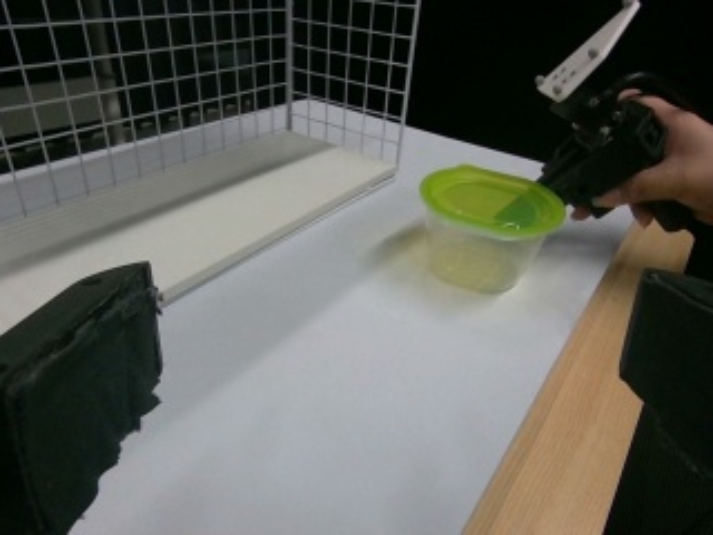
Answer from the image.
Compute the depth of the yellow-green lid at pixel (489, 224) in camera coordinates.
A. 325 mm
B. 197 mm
A
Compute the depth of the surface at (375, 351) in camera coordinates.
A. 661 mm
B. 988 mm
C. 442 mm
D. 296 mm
D
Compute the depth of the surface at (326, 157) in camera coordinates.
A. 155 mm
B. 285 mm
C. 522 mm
C
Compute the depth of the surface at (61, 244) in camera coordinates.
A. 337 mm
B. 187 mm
A
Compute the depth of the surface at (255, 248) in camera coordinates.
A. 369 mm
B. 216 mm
A
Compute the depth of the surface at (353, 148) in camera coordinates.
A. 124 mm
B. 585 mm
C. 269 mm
B
